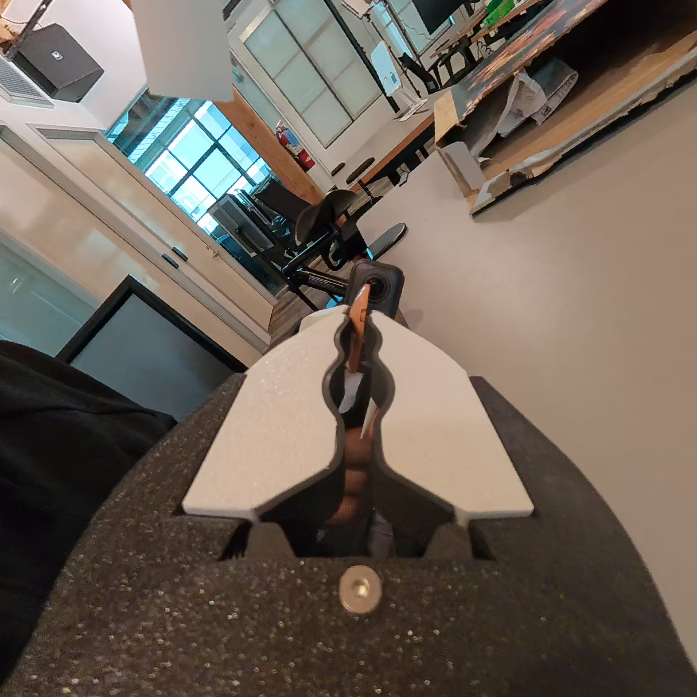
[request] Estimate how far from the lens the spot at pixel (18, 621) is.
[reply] It's 7.5 in away.
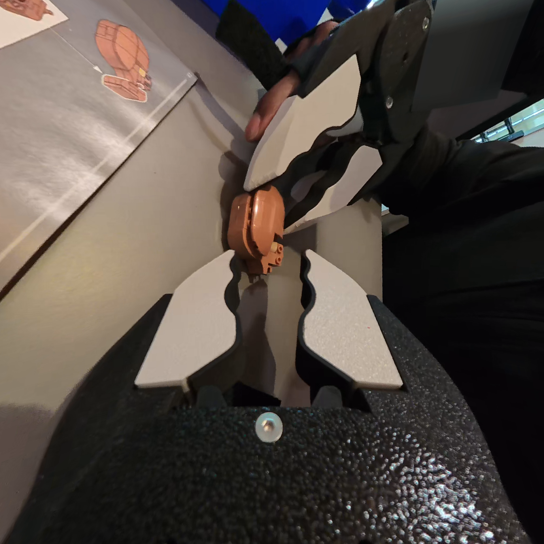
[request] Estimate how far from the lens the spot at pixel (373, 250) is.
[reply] It's 12.6 in away.
